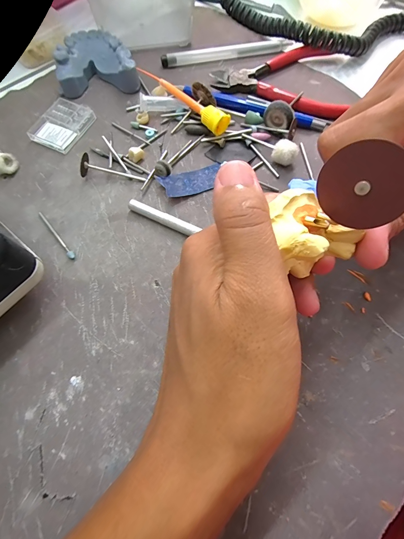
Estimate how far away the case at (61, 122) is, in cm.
22.2
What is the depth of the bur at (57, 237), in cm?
18.7
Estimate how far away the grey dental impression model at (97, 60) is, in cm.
23.8
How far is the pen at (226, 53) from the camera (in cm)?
25.9
